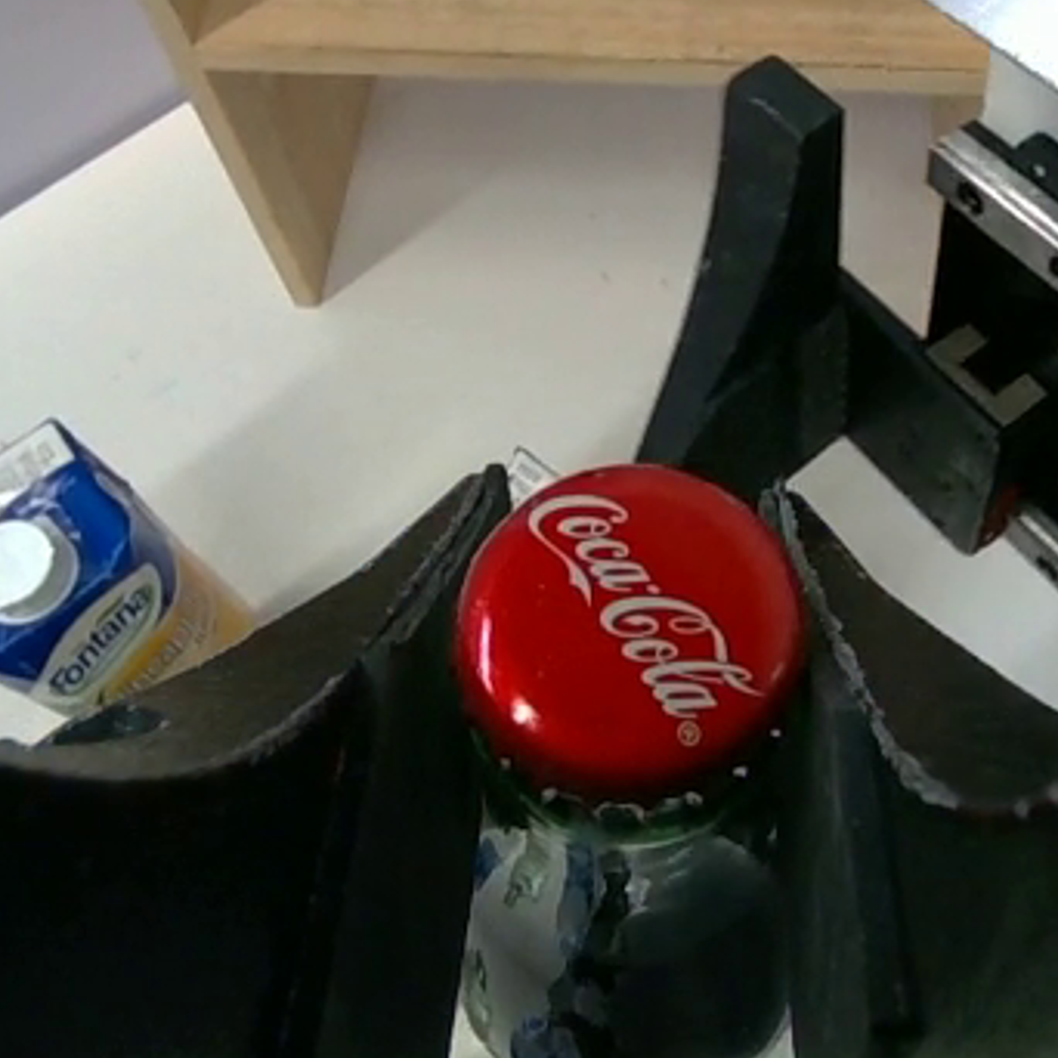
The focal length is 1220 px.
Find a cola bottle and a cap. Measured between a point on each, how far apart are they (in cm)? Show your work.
Cola bottle: pixel (580, 728), depth ≈ 8.5 cm
Cap: pixel (17, 567), depth ≈ 38.8 cm
Offset across the image ≈ 21.3 cm
Depth offset = 38.8 − 8.5 = 30.3 cm
Total distance = √(offset across the image² + depth offset²) = √(21.3² + 30.3²) = 37.0 cm
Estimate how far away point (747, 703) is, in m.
0.087
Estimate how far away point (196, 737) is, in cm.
7.2
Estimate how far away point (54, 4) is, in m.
0.698
